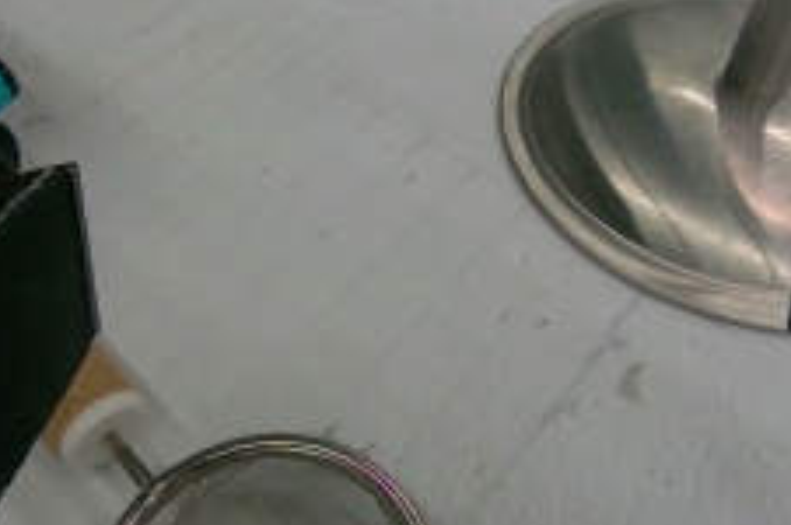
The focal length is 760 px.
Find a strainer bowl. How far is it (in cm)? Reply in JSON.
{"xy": [267, 512], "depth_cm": 16.6}
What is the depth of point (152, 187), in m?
0.232
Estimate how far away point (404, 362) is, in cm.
18.9
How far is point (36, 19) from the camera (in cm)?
29.4
